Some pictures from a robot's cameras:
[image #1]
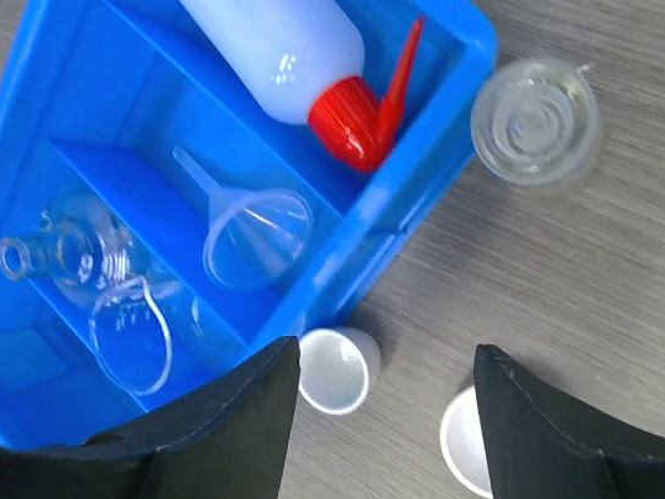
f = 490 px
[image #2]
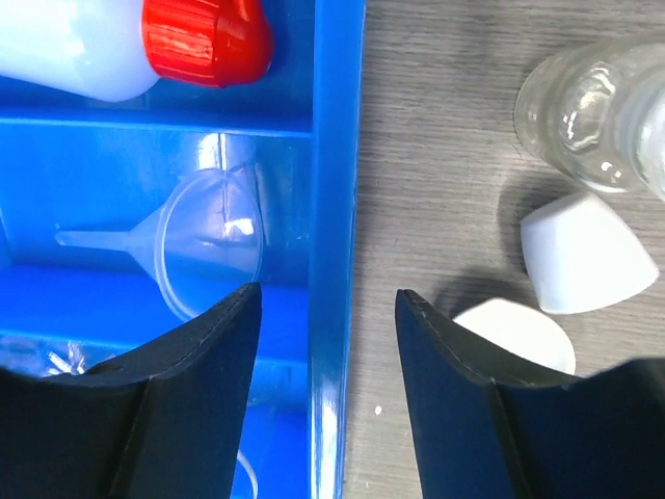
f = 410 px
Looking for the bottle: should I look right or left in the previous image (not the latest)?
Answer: left
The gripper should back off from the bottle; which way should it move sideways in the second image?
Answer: left
